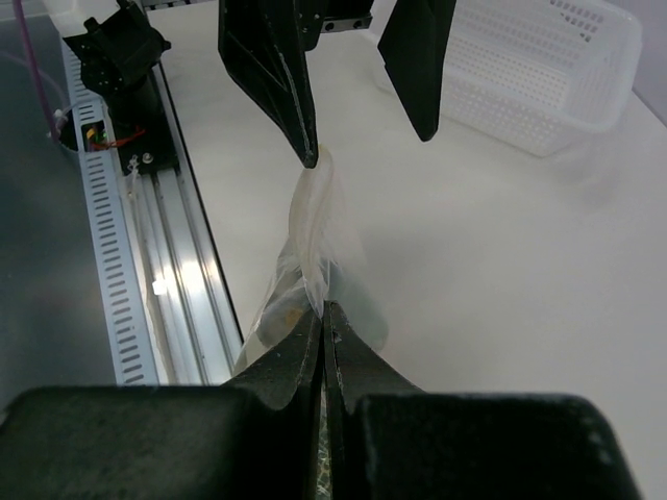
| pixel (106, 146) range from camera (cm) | 53.3 |
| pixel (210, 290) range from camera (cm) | 46.3 |
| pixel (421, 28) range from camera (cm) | 22.4 |
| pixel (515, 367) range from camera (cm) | 44.8 |
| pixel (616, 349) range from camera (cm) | 46.5 |
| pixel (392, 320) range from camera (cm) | 46.2 |
